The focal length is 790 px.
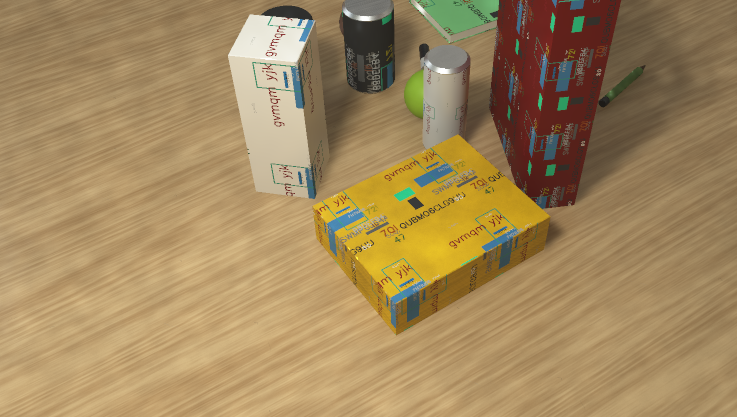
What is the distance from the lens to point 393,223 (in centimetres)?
83.5

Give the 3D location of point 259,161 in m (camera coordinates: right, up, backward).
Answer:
(-0.126, 0.054, -0.912)

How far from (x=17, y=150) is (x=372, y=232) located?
505mm

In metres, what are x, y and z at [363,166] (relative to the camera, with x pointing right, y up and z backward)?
(-0.006, 0.052, -0.975)

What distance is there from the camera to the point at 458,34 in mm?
1137

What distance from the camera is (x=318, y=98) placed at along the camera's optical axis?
0.896 m

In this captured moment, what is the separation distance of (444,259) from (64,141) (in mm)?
542

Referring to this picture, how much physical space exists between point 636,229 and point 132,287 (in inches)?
22.19

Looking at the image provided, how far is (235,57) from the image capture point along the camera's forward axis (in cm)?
80.5

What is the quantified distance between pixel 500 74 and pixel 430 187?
0.188m

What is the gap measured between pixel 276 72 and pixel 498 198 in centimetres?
27.1

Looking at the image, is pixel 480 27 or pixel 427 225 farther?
pixel 480 27

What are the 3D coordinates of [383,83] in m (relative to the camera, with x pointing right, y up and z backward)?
(0.020, 0.167, -1.058)

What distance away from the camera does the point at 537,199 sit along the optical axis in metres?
0.902

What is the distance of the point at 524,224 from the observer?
827 mm

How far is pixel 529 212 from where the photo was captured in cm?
83.8

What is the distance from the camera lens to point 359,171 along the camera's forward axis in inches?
38.16

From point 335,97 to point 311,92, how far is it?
207 mm

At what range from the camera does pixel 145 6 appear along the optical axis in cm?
123.5

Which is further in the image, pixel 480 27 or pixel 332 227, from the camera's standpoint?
pixel 480 27
